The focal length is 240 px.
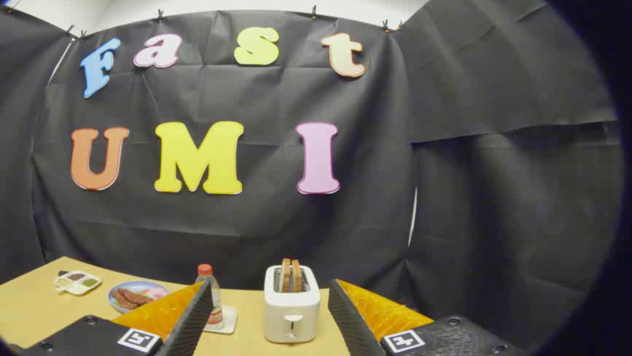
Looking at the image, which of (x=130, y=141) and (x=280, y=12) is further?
(x=280, y=12)

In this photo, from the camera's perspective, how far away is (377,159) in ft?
2.826

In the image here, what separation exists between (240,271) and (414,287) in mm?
684

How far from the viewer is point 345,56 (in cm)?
87.0

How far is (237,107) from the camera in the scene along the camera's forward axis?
2.506ft

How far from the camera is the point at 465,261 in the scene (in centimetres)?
59.3

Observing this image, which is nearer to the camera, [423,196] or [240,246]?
[240,246]

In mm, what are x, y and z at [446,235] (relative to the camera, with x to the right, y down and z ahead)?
(463, 222, 700)

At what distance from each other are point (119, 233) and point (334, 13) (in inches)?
58.83

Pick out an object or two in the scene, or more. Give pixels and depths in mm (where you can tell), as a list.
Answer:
- cloth wall (495, 133)
- toaster (291, 313): 389 mm

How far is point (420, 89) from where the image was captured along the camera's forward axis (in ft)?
2.691

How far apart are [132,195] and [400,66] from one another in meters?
1.263

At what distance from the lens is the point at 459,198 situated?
668 mm

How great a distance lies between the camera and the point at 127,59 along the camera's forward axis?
638mm

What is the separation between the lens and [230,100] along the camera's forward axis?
0.758 metres

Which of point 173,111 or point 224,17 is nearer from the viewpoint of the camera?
point 173,111

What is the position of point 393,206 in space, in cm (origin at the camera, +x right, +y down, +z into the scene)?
(29.8, 12.0, 86.0)

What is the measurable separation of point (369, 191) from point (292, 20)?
92.2 cm
